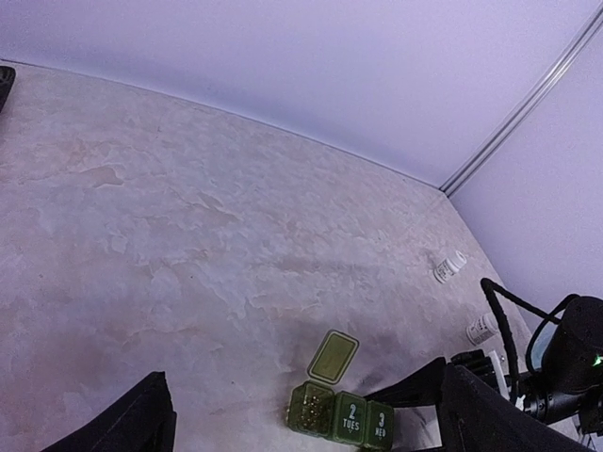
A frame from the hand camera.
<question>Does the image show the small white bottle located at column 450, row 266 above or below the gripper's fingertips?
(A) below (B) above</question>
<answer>B</answer>
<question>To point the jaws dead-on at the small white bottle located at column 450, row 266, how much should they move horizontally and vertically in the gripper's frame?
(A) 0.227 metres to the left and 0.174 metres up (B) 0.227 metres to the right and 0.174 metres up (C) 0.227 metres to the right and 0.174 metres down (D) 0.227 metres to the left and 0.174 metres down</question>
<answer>C</answer>
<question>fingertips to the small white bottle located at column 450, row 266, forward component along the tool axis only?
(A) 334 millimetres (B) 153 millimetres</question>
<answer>A</answer>
